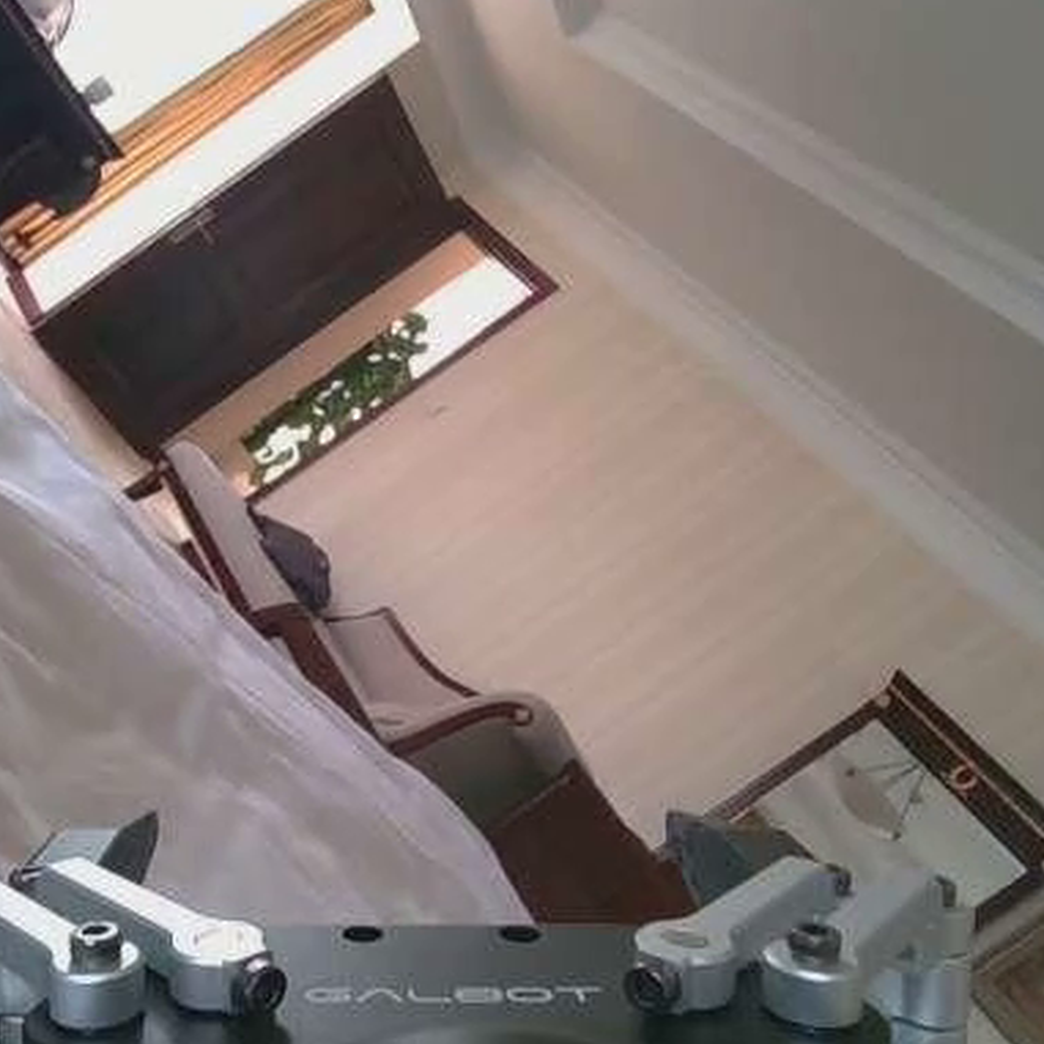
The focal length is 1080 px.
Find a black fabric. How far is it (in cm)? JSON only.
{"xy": [294, 552], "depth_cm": 403.4}
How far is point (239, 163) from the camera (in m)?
4.79
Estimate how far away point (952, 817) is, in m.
3.16
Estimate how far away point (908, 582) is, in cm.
360.0
